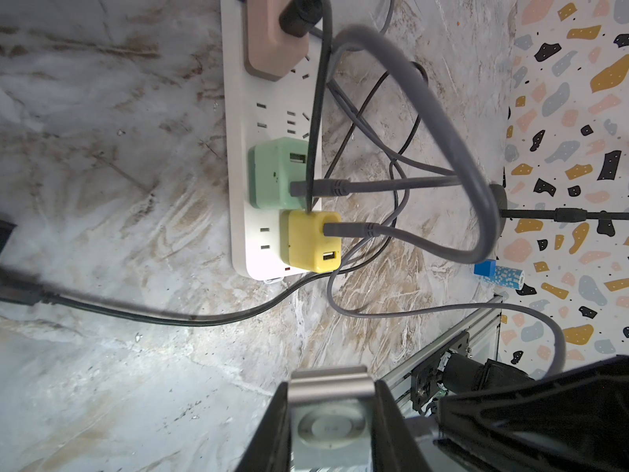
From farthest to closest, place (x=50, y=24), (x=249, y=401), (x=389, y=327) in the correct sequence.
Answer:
(x=389, y=327)
(x=249, y=401)
(x=50, y=24)

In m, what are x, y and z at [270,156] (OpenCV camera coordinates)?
(-0.027, -0.046, 0.169)

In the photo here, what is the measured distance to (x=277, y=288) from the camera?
0.254m

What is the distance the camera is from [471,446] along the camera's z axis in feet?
0.314

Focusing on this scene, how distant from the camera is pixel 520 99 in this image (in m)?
0.600

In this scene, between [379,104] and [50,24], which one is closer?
[50,24]

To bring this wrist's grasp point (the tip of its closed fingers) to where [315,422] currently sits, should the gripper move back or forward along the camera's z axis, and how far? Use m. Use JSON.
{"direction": "back", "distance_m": 0.023}

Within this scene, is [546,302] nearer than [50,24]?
No

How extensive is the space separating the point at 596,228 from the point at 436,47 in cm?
50.3

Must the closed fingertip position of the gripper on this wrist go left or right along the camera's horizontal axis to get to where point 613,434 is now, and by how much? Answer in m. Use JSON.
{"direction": "right", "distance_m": 0.103}

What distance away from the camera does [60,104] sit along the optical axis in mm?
158

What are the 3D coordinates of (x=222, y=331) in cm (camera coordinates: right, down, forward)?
(-7.7, 7.6, 22.5)

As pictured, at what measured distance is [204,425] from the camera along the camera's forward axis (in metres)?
0.223

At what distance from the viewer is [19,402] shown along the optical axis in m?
0.157

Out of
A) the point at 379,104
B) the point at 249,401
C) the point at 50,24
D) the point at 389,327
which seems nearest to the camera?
the point at 50,24

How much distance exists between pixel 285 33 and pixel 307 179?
0.080 m

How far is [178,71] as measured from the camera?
191 millimetres

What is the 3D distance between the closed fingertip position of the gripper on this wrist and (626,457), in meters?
0.104

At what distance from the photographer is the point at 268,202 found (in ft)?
0.574

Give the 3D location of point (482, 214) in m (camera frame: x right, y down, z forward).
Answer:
(0.046, -0.005, 0.069)

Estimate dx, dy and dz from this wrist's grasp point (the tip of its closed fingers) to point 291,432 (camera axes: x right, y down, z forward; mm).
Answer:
(-11, -6, -25)

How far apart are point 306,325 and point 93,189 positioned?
203 mm

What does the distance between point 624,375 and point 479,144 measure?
49.7 cm

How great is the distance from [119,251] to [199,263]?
5.0cm

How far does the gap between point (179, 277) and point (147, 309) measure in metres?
0.028

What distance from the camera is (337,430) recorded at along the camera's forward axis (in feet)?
0.231

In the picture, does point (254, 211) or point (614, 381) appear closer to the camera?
point (614, 381)
